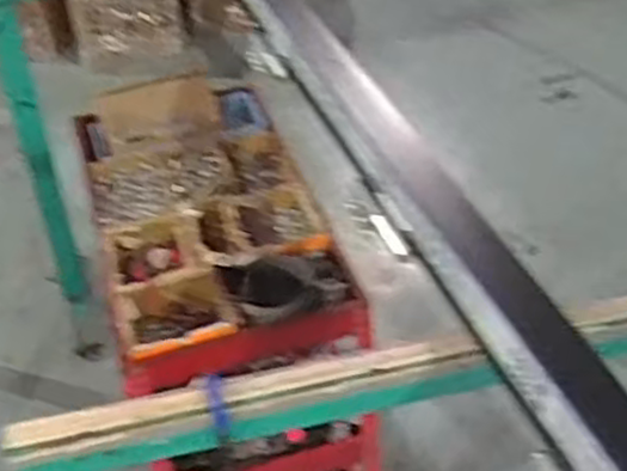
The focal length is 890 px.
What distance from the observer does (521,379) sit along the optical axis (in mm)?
812

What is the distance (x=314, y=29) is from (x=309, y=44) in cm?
3.5

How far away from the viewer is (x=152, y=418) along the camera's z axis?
0.85 m

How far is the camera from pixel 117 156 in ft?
5.23

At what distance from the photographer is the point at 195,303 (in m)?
1.26

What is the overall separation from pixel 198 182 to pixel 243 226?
0.448 ft

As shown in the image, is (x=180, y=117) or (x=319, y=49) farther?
(x=180, y=117)

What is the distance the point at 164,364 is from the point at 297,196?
1.285 feet

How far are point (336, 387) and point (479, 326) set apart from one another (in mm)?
156

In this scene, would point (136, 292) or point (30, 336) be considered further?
point (30, 336)

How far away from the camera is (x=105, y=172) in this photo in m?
1.57

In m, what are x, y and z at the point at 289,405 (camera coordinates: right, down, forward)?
(-0.023, 0.166, 0.871)

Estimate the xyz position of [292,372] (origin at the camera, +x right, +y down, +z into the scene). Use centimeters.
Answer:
(-2.1, 13.5, 87.7)

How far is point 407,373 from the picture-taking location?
0.89 metres

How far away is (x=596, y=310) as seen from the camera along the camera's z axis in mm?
933

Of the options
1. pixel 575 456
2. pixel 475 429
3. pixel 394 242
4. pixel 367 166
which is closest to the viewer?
pixel 575 456

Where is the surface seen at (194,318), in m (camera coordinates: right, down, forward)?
(-0.169, 0.117, 1.259)

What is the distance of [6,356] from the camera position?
211.4 centimetres

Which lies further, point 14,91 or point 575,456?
point 14,91

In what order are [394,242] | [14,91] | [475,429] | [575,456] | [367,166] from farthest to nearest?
[14,91], [475,429], [367,166], [394,242], [575,456]

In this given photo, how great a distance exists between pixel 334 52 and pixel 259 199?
26.8 cm

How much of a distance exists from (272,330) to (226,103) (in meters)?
0.63

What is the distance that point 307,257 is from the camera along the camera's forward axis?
1.32 metres
